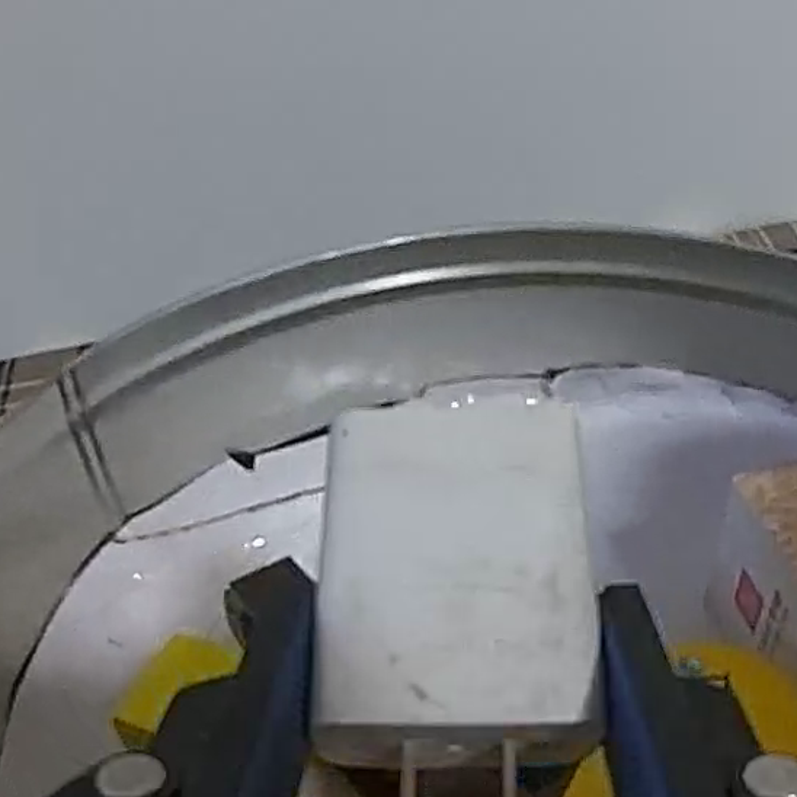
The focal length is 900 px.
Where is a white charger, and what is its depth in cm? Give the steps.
Pixel: (455, 575)
Endpoints: (316, 625), (598, 625)
Size in pixels = 598 - 316 = 282 px
Physical size ≈ 3.5 cm
Depth = focal length · physical size / size in pixels = 900 · 3.5 / 282 = 11.2 cm
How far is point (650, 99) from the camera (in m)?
0.34
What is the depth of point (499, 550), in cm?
11.3
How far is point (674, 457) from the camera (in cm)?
24.7
